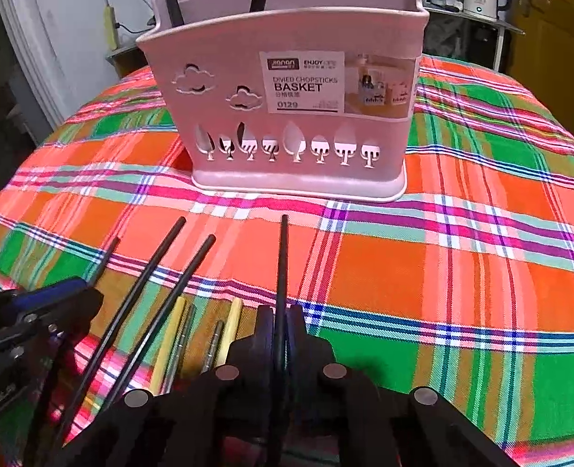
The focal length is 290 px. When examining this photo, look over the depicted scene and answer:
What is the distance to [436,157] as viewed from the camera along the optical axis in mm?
184

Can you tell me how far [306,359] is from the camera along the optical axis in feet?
0.278

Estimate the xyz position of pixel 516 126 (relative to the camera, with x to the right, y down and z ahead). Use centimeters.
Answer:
(22.4, -10.5, 20.5)

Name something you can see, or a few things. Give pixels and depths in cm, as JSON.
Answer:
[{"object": "tabletop", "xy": [492, 265], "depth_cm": 12.7}, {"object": "pink chopstick basket", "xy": [297, 112], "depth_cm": 13.9}]

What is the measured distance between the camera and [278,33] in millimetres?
105

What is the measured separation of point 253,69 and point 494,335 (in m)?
0.168

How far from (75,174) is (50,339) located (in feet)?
0.659

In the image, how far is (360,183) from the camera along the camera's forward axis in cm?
16.7

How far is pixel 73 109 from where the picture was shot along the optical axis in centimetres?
97.3

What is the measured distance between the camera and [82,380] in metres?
0.112

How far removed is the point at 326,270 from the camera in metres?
0.142

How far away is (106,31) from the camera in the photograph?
93.8 cm

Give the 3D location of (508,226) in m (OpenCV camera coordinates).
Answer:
(0.135, -0.005, 0.140)

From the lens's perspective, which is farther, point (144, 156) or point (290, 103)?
point (144, 156)

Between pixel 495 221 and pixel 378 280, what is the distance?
0.088 meters

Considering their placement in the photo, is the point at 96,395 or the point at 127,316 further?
the point at 127,316

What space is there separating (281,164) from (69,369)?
0.573 feet
